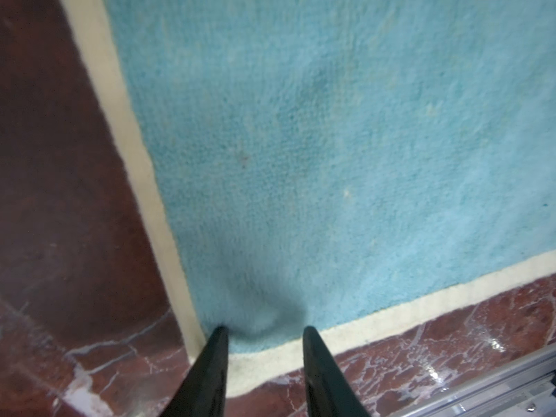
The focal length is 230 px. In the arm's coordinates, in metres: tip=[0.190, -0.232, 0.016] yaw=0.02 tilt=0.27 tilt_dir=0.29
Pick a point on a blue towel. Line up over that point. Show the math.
Blue towel: at (371, 142)
Spot straight below the gripper: (259, 332)
Gap right in the image ≈ 0.033 m
Gap up in the image ≈ 0.072 m
Image right, in the arm's axes = (cos(yaw), sin(yaw)) = (cos(0.02), sin(0.02)) = (1.000, 0.020)
Image up, in the arm's axes = (-sin(yaw), cos(yaw)) = (-0.020, 1.000)
Move = gap right × image right + gap up × image up = 0.033 × (1.000, 0.020) + 0.072 × (-0.020, 1.000) = (0.032, 0.073) m
Target = tip + move = (0.190, -0.232) + (0.032, 0.073) = (0.222, -0.159) m
Distance to move = √(0.032² + 0.073²) = 0.080 m
Lined up before moving (within 0.02 m)? 0.080 ≥ 0.02, so no
